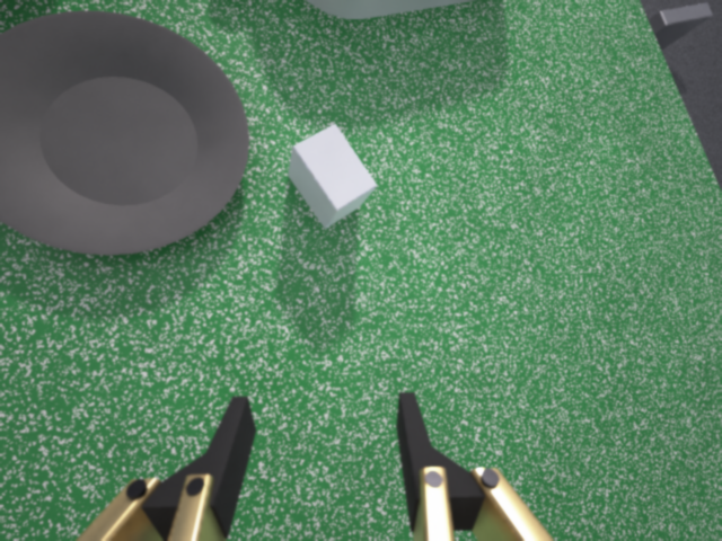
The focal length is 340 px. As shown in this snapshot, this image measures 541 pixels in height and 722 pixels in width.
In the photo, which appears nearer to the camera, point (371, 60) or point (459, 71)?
point (371, 60)

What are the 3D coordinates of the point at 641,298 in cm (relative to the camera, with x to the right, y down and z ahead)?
(27.7, 2.7, 33.2)

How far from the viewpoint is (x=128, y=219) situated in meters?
0.21

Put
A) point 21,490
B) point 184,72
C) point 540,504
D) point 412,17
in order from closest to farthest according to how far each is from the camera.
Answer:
point 21,490 → point 184,72 → point 540,504 → point 412,17

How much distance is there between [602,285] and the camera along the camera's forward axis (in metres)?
0.32

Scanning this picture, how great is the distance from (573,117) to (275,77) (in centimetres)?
29.2

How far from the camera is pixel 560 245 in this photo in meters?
0.31

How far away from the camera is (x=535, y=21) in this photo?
1.126ft

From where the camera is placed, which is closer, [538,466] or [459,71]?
[538,466]

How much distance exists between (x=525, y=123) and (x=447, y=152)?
0.10 metres

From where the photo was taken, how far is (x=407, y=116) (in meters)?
0.29

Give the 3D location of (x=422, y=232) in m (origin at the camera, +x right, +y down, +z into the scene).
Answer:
(0.050, -0.031, 0.276)

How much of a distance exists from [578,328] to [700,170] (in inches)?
10.35

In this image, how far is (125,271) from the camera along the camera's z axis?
0.21 m

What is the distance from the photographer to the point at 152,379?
0.691ft

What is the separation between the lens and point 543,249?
1.008 ft

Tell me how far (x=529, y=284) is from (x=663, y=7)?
2.37 m
